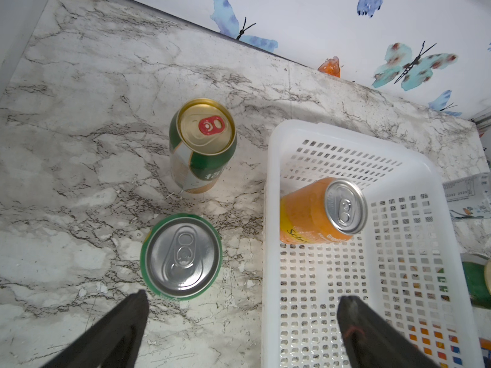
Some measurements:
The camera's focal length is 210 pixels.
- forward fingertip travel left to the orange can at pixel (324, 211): 102 mm
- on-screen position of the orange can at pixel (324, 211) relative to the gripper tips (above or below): above
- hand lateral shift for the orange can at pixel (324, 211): 77 mm right
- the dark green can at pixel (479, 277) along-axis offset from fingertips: 118 mm
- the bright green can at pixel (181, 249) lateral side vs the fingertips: left
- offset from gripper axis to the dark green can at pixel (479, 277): 296 mm right / 121 mm down
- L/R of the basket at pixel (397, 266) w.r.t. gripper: right
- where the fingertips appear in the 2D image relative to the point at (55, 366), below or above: above
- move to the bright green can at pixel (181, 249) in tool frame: 46 mm left / 21 mm down / 56 mm forward
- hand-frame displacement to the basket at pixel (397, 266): 228 mm right / 145 mm down / 159 mm forward
